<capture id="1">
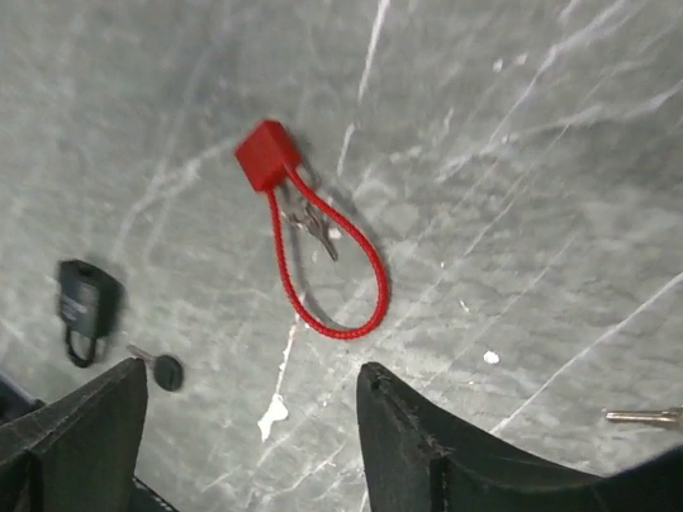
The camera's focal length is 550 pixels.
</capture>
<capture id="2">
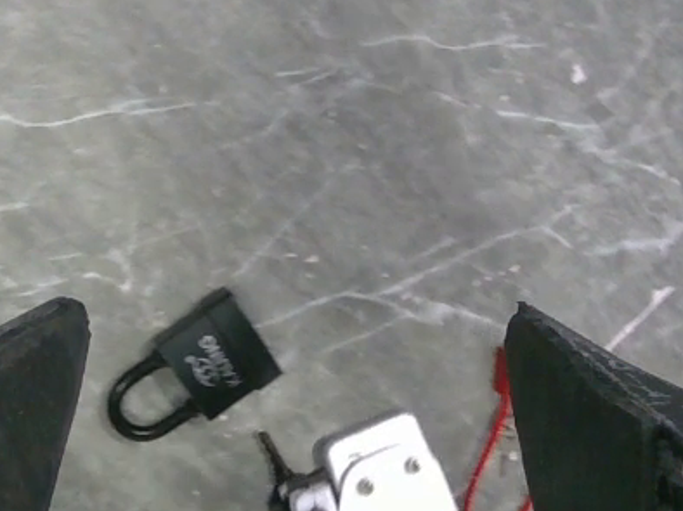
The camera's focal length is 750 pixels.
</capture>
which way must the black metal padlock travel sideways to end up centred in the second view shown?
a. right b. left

a

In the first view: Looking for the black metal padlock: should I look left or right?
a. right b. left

b

